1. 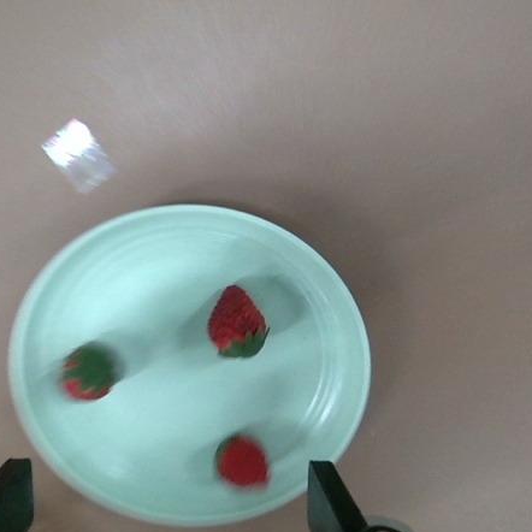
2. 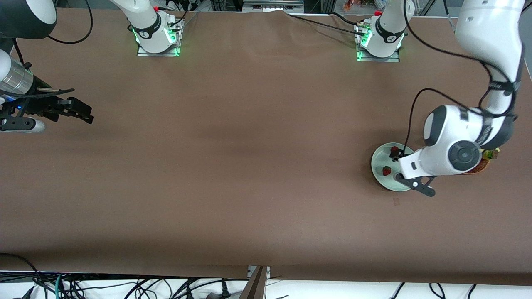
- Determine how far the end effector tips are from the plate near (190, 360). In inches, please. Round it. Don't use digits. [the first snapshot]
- four inches
